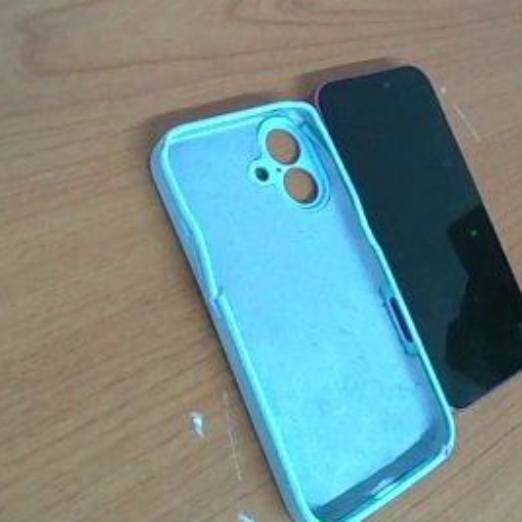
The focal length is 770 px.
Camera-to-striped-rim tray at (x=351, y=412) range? no striped-rim tray in this image
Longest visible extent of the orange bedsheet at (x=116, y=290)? not in the image
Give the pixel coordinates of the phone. (x=438, y=225)
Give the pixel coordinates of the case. (x=300, y=323)
